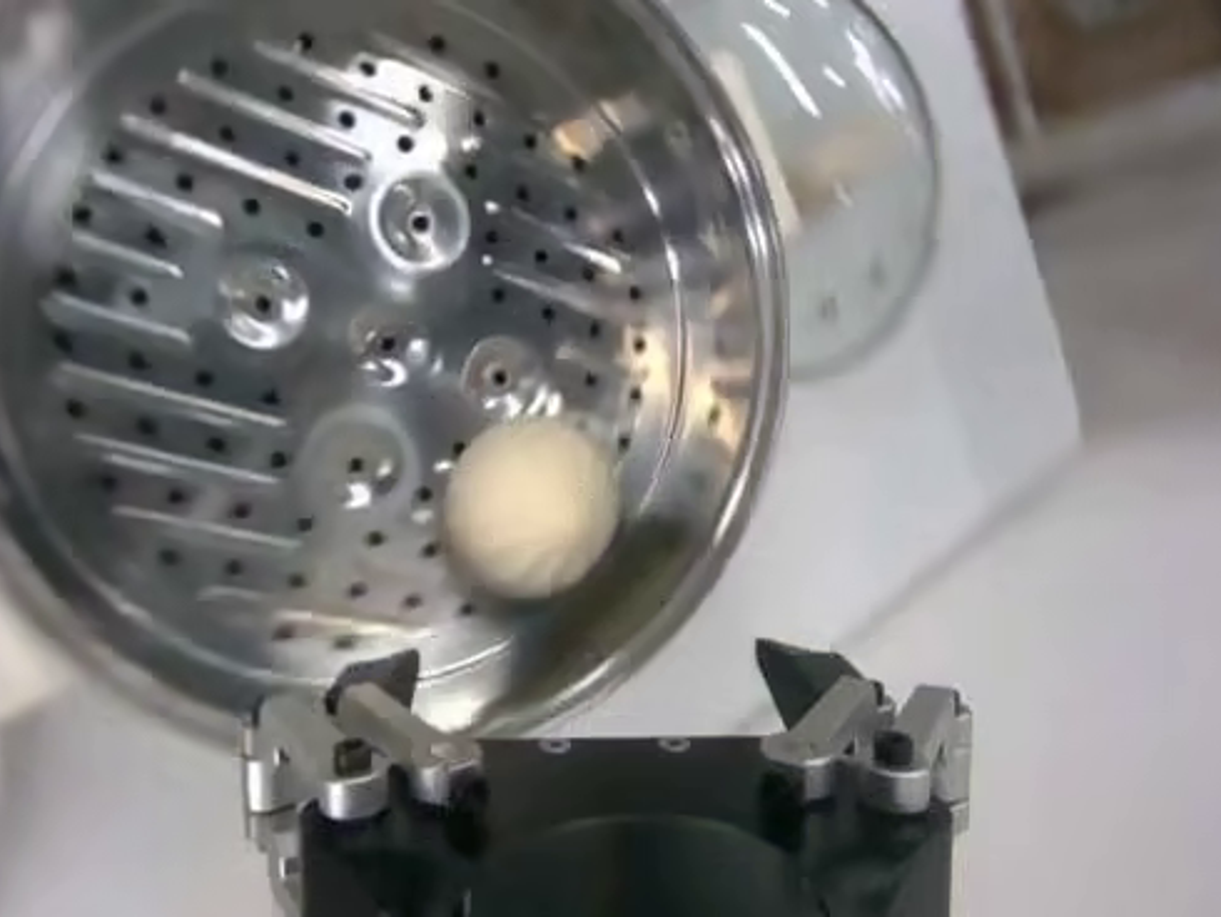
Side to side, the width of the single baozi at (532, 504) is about 7.1 centimeters.
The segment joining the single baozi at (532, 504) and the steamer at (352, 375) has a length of 9.0 centimeters.
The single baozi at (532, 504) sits 32.8 centimeters from the camera.
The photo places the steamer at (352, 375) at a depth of 33.2 centimeters.
